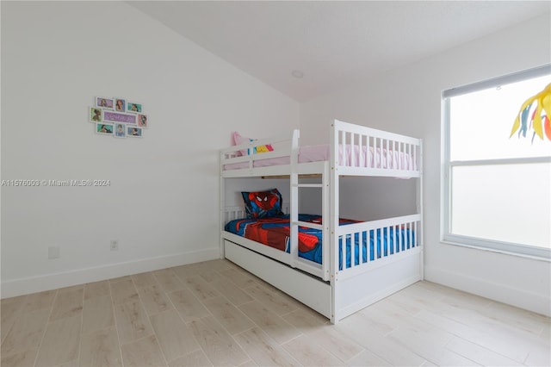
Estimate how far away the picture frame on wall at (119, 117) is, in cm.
254.3
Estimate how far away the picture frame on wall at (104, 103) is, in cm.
246.9
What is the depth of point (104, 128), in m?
2.477
